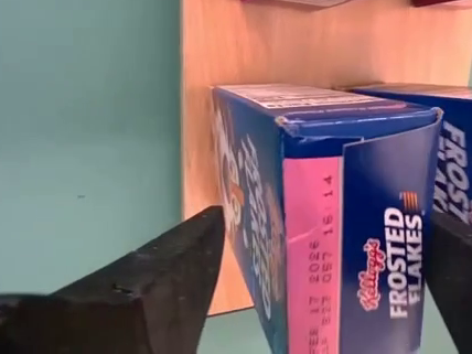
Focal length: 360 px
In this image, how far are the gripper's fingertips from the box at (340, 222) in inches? 1.2 inches.
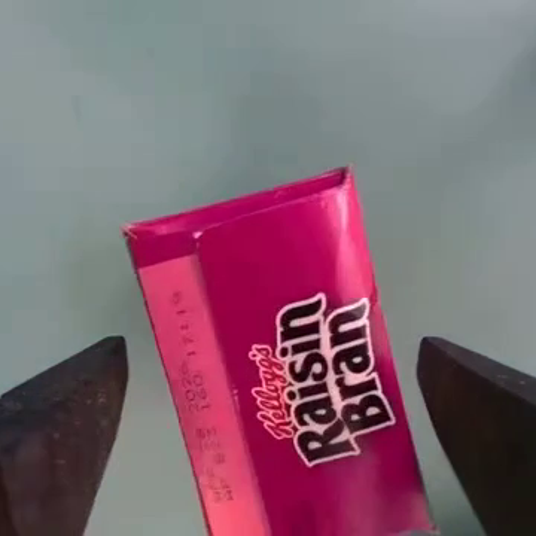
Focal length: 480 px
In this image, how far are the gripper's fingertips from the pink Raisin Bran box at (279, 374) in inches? 1.0 inches.
